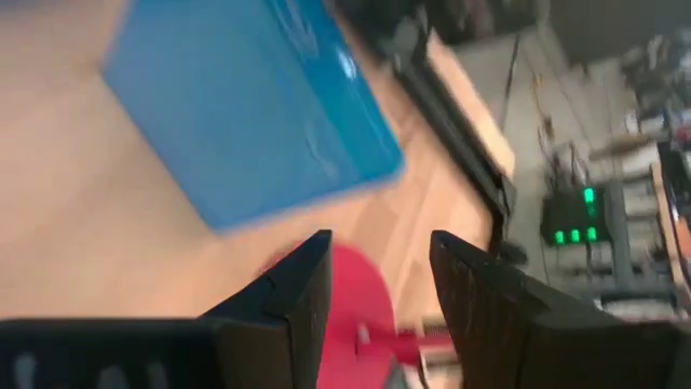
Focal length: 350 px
Query: Give me the range from the camera to the spot at 352,96. Give it in inches. Number only.
Result: 5.8
Query: If I'm looking through this camera, how far away is the spot at 325,285? Give it in inches. Number only.
Result: 3.7
Query: Work out how far the spot at 352,96 is from the spot at 647,282. Give it in inches. Number only.
Result: 120.3
Query: How much distance separates the camera from the spot at 178,148? Give it in inches. Number only.
Result: 8.8
Query: Of the two, the spot at 647,282 and the spot at 569,247, which is closest to the camera?
Result: spot at 647,282
Query: depth check: the spot at 138,220 vs the spot at 364,172, which is farther
Result: spot at 138,220
Query: Roughly how far is the spot at 138,220 from the spot at 325,285 in the actual scene? Give it in inches. Number only.
Result: 7.3
Query: What's the straight distance from the spot at 569,247 over to the spot at 364,172? Give it in inches. Number only.
Result: 127.5
